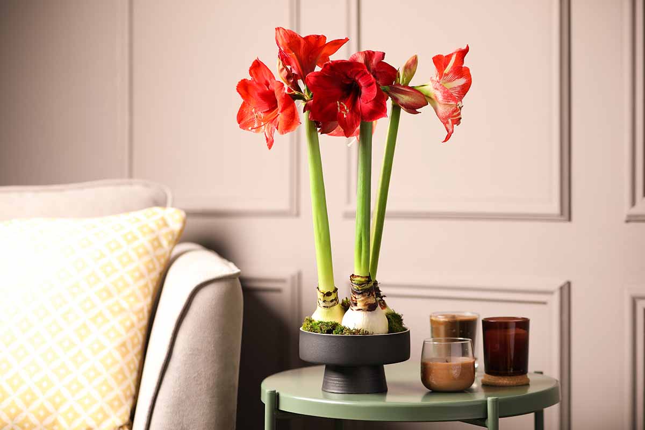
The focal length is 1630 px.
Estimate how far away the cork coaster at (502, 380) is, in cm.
273.1
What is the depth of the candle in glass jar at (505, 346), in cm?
272.9
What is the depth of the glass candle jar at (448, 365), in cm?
267.0
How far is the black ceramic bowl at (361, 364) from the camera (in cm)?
264.9
